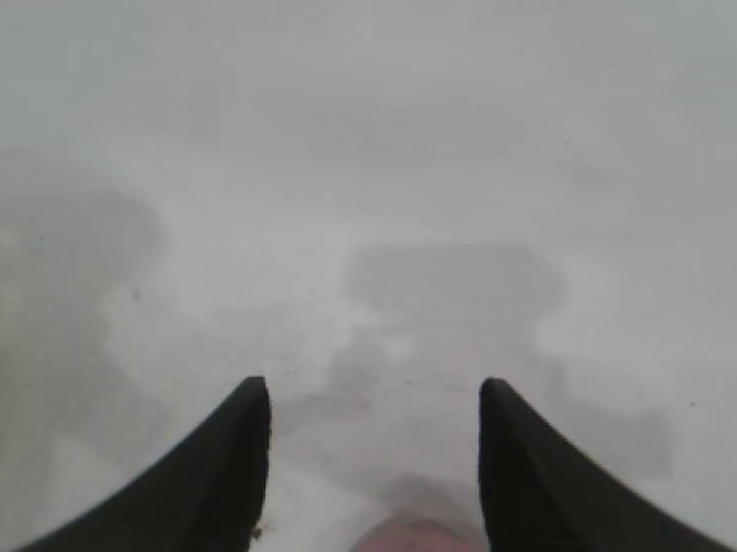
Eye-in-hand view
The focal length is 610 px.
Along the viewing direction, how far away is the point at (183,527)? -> The point at (183,527) sits about 72 mm away.
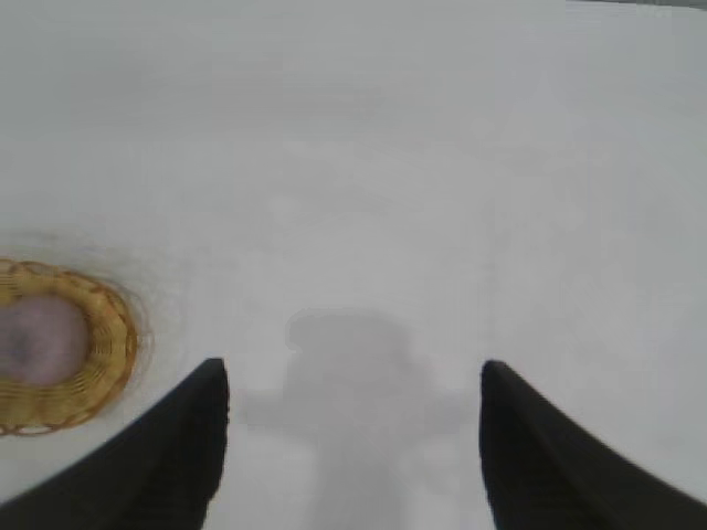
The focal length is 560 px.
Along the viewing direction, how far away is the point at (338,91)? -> The point at (338,91) sits about 488 mm away.
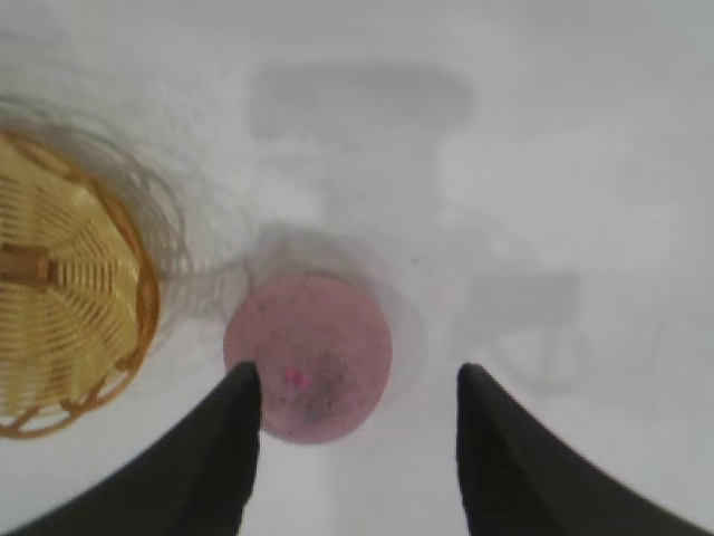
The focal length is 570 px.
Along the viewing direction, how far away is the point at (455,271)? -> The point at (455,271) sits about 216 mm away.
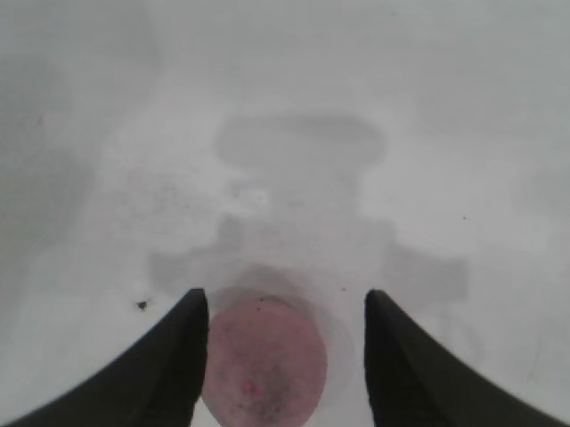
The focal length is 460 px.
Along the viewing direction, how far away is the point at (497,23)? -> The point at (497,23) sits about 215 mm away.
